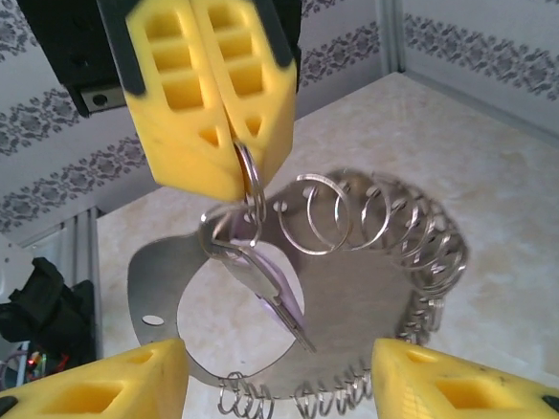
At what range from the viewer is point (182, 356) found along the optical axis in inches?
3.51

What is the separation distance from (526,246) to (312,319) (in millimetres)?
426

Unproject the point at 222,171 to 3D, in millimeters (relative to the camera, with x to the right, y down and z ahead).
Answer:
(-15, -10, 103)

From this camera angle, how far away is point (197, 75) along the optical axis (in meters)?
0.107

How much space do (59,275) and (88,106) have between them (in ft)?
1.344

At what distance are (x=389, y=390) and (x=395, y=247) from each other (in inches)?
1.76

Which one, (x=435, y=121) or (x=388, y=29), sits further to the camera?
(x=388, y=29)

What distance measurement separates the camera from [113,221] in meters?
0.727

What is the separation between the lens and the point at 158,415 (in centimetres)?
7.3

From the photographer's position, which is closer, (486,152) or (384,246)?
(384,246)

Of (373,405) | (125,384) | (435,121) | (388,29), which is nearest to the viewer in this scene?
(125,384)

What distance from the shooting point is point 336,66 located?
0.827 m

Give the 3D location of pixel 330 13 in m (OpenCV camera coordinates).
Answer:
(0.103, -0.392, 0.757)

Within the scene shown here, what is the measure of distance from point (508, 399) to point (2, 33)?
2.457 ft

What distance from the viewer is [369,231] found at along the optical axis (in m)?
0.111

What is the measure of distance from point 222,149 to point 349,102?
739 millimetres

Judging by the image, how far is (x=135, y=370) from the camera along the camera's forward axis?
0.239 feet

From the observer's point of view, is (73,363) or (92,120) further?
(92,120)

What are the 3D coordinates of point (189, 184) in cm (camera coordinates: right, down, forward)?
(-2.8, -0.8, 11.5)

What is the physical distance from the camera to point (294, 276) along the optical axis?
12.1cm

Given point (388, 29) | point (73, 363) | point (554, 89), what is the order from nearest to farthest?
1. point (73, 363)
2. point (554, 89)
3. point (388, 29)

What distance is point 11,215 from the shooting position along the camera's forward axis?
0.727m
